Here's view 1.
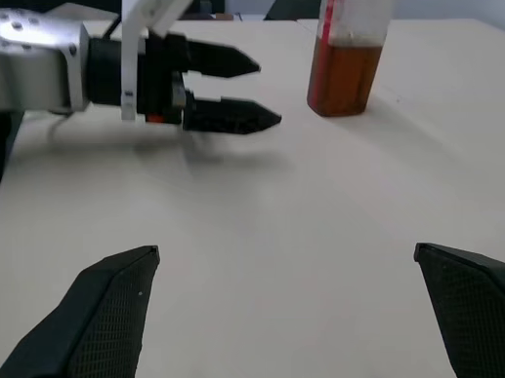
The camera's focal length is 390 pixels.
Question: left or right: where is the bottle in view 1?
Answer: right

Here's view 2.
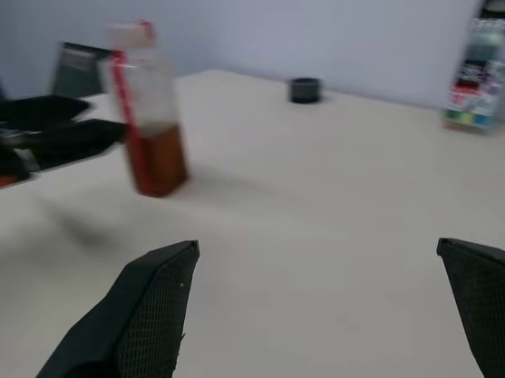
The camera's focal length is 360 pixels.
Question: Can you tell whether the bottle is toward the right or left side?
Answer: left

